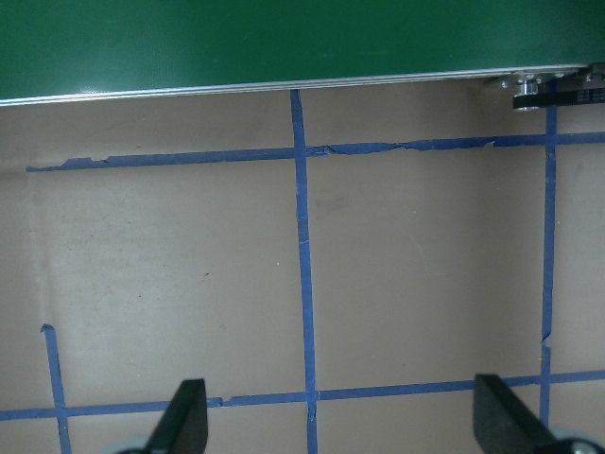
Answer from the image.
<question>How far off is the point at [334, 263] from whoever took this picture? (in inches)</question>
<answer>It's roughly 16.8 inches from the lens.</answer>
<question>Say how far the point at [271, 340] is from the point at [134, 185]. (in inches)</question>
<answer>About 7.8 inches, straight-line.</answer>
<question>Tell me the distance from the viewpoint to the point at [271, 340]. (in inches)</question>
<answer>It's 17.1 inches away.</answer>
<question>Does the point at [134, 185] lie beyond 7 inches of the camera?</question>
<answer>Yes</answer>
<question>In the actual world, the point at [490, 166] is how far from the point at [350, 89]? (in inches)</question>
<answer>It's about 6.0 inches.</answer>
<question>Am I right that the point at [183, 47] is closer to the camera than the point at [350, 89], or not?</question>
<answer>Yes</answer>
